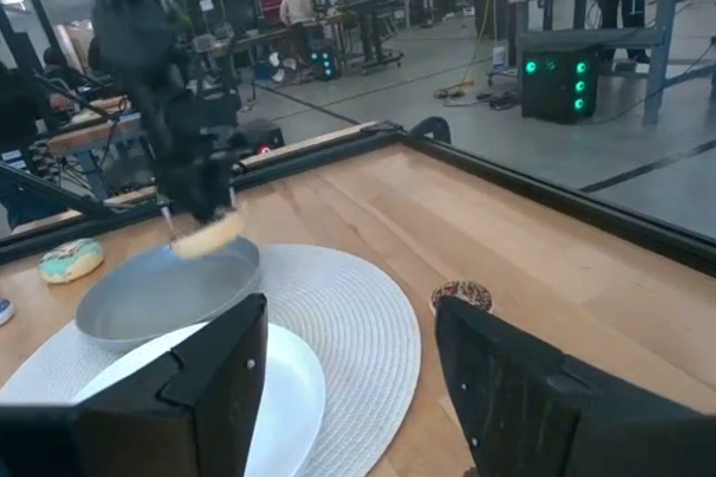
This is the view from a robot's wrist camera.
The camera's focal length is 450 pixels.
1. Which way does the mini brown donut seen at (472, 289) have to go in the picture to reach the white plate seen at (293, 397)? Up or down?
Down
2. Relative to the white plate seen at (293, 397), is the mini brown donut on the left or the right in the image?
Right
